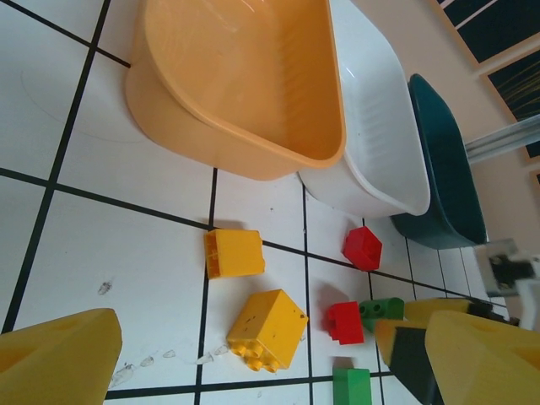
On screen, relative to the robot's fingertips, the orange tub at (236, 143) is higher.
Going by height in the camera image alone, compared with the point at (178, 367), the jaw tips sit higher.
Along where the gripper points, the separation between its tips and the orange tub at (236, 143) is 12.6 cm.
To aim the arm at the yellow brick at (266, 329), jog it 0.3 cm left and 8.7 cm down.
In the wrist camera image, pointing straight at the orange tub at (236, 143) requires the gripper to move up.
